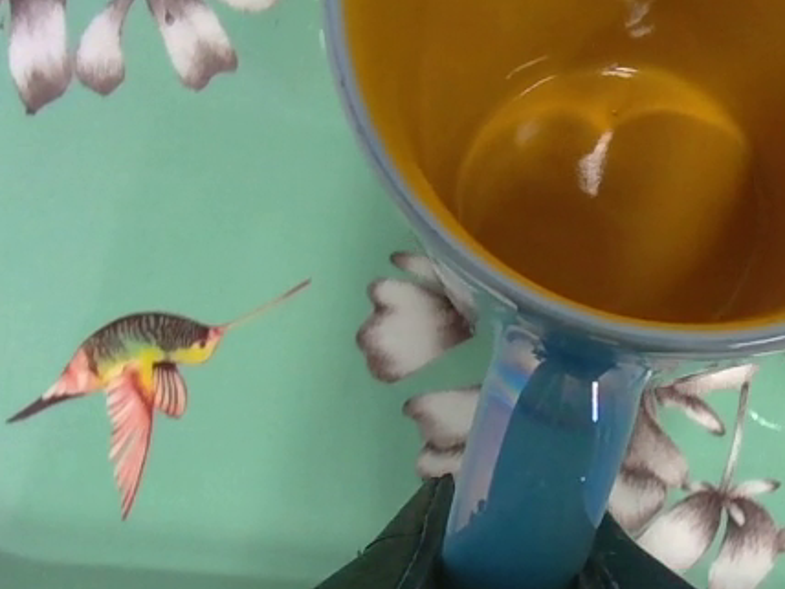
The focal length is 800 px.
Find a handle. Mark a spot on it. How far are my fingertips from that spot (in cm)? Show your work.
Where the fingertips would meet: at (505, 496), depth ≈ 14.9 cm
Handle: at (563, 388), depth ≈ 9.8 cm
Ahead = object depth − fingertip depth = 9.8 − 14.9 = -5.1 cm
Right of the fingertips ≈ 0.7 cm
Down from the fingertips ≈ -2.0 cm
Distance = √(ahead² + right² + down²) = √((-5.1)² + 0.7² + (-2.0)²) = 5.5 cm
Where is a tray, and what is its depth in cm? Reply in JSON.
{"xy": [66, 210], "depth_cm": 20.4}
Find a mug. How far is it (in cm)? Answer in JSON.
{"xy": [699, 140], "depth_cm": 14.1}
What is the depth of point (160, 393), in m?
0.202
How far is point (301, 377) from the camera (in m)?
0.201
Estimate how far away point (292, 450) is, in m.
0.201
